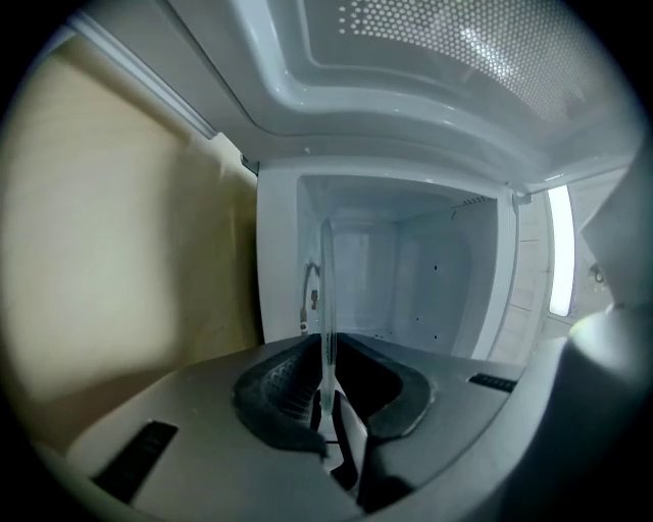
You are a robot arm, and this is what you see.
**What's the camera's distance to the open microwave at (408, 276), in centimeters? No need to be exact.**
31 centimeters

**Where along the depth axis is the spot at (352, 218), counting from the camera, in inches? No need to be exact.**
12 inches

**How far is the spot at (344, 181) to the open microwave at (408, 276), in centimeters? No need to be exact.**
28 centimeters

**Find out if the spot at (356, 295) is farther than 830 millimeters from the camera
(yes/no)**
no

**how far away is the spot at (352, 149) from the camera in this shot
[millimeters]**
79 millimeters

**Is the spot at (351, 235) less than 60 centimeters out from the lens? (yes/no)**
yes

